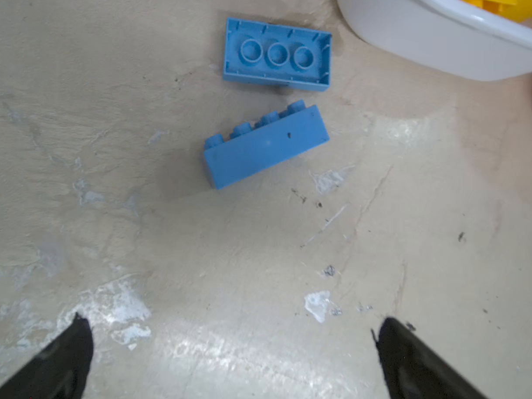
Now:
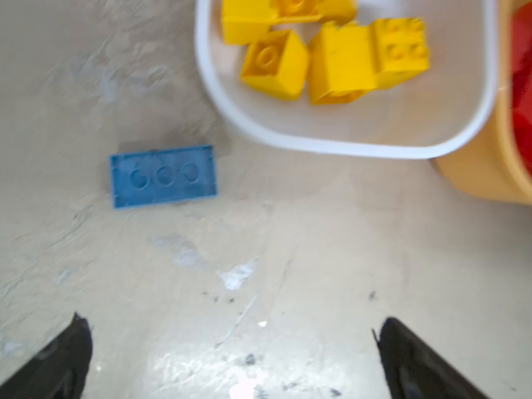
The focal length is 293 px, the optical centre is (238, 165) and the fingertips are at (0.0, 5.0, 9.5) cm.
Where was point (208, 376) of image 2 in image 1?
[286, 276]
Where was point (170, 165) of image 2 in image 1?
[285, 44]
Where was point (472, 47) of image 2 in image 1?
out of view
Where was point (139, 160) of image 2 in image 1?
[256, 30]
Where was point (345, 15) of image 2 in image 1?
out of view
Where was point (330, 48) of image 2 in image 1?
out of view
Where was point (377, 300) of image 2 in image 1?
[465, 242]
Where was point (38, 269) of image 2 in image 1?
[131, 124]
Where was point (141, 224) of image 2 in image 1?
[240, 103]
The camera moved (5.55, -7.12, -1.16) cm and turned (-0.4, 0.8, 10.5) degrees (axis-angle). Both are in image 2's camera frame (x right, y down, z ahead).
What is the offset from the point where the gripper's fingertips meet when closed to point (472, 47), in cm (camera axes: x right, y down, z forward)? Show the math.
Same point in image 1: out of view, so can't triangulate
Estimated depth: about 16.7 cm
Right of the camera: about 13.4 cm
Down from the camera: about -6.3 cm
From the fingertips = (right, down, depth) - fingertips = (13.4, -6.3, 16.7) - (0.0, 5.0, 9.5) = (13.4, -11.3, 7.2) cm
Between the fingers? no
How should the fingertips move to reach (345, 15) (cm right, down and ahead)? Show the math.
Same point in image 1: out of view, so can't triangulate
Estimated depth: about 20.4 cm
Right of the camera: about 7.5 cm
Down from the camera: about -9.8 cm
From the fingertips = (right, down, depth) - fingertips = (7.5, -9.8, 20.4) - (0.0, 5.0, 9.5) = (7.5, -14.8, 10.9) cm
Between the fingers? no
